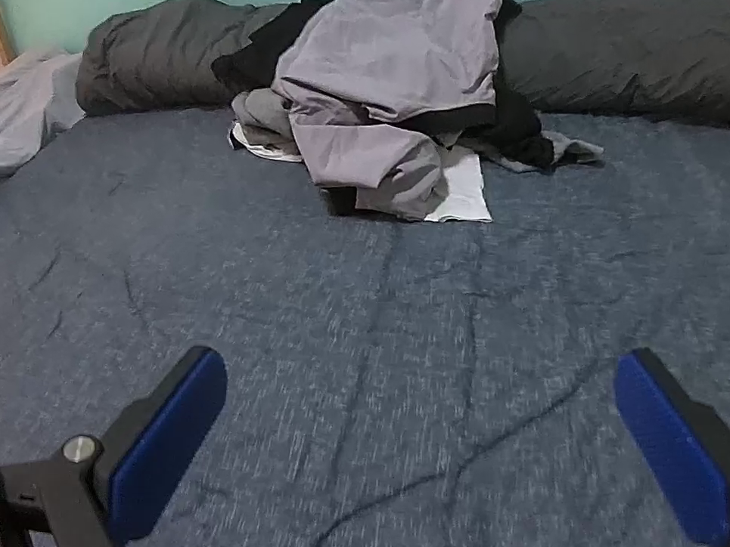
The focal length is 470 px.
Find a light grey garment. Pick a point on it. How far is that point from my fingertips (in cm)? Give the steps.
Where the fingertips would meet: at (429, 346), depth ≈ 12.9 cm
Light grey garment: at (374, 60), depth ≈ 74.5 cm
Forward = object depth - fingertip depth = 74.5 - 12.9 = 61.6 cm
Right of the fingertips ≈ -8.5 cm
Down from the fingertips ≈ -30.2 cm
Distance = √(forward² + right² + down²) = √(61.6² + (-8.5)² + (-30.2)²) = 69.1 cm
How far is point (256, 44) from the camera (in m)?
0.868
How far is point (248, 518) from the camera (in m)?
0.314
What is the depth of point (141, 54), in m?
0.925
